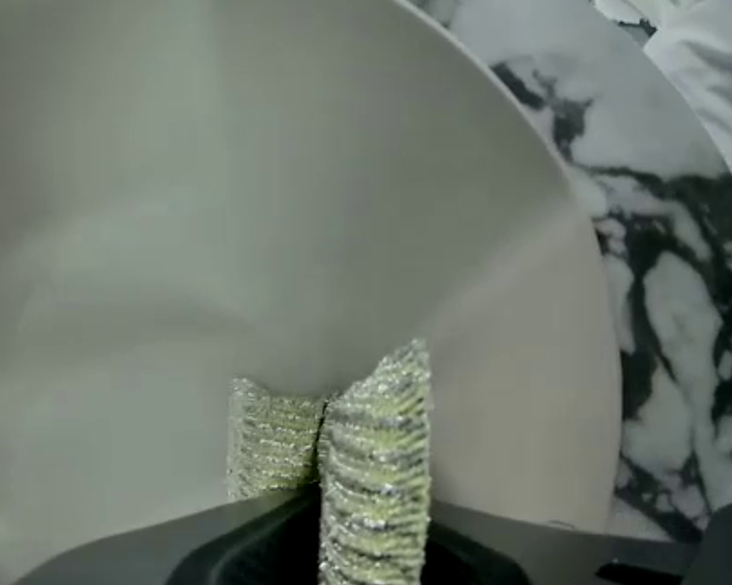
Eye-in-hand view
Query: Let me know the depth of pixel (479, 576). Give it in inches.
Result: 1.5 in
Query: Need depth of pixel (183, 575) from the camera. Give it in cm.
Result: 3.1 cm
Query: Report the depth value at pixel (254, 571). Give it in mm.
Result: 45 mm
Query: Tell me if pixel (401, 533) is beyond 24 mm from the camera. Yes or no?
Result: yes
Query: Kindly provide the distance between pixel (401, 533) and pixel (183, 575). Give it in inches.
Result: 2.2 in
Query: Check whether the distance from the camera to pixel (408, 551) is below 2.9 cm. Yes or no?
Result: no
